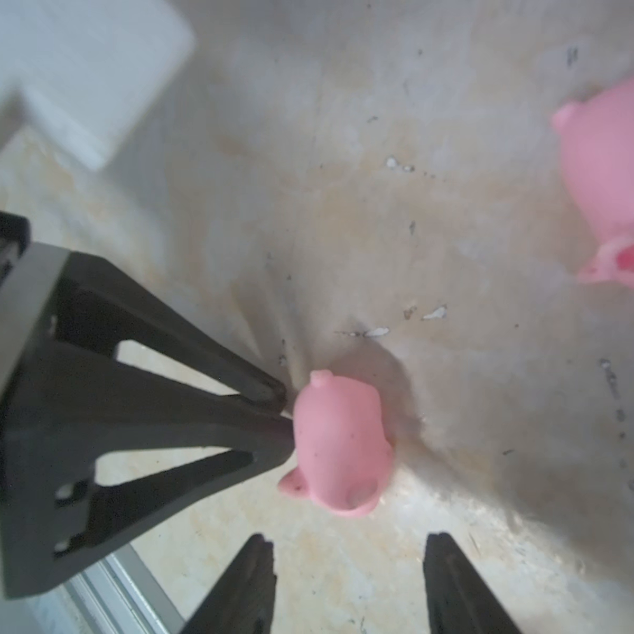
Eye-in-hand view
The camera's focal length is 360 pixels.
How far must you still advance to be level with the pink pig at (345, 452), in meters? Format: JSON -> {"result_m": 0.020}
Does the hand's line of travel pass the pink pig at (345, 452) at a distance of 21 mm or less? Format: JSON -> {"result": true}
